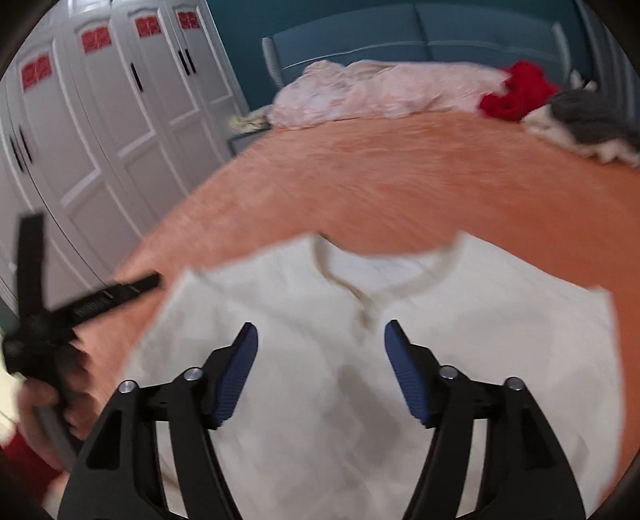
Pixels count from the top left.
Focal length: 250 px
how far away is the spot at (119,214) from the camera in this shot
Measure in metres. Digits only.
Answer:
0.903
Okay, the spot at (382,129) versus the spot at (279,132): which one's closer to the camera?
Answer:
spot at (382,129)
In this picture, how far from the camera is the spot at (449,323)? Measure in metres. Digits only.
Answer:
0.180
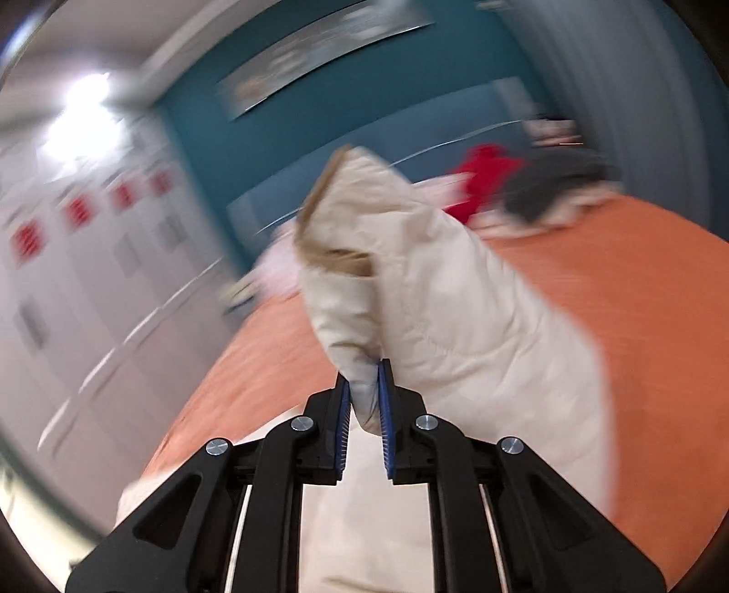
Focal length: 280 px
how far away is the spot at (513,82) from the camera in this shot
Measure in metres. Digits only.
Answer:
1.154
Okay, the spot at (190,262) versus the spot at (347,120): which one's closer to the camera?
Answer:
spot at (347,120)
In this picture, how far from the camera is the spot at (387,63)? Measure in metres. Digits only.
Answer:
1.269
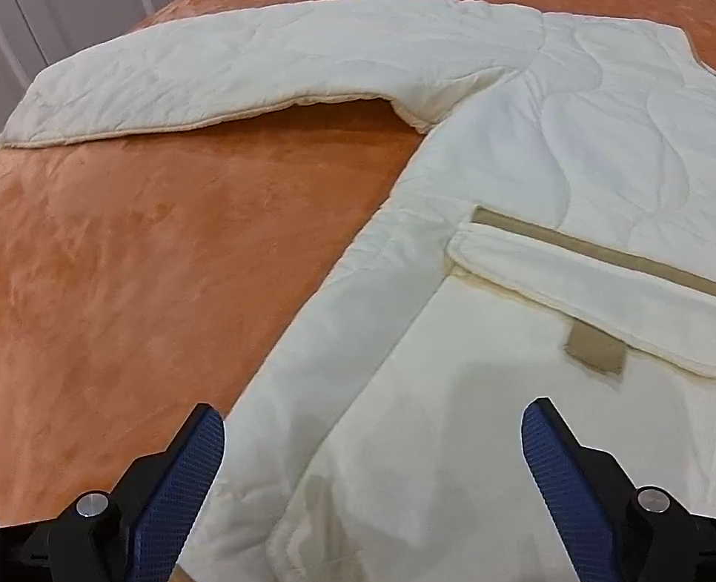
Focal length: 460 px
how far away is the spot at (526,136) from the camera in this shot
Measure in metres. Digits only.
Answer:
0.240
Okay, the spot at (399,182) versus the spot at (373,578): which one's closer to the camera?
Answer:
spot at (373,578)
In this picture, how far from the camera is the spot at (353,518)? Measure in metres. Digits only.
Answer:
0.141
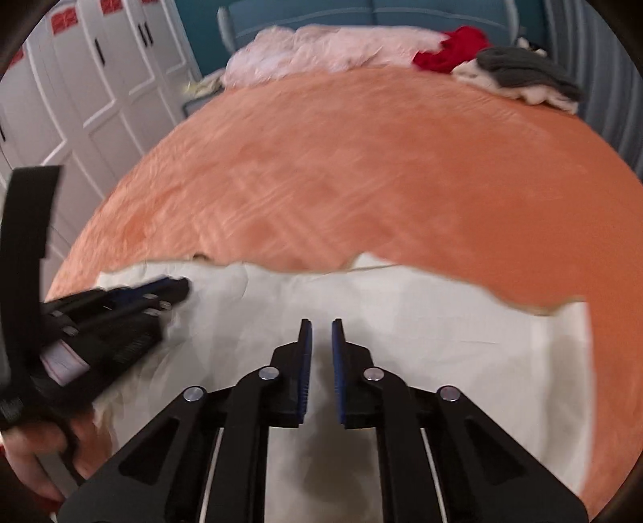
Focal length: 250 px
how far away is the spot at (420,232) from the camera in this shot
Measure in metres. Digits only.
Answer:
0.236
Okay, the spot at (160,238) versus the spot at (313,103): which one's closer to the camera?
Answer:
spot at (160,238)
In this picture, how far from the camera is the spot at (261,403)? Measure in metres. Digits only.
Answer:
0.063
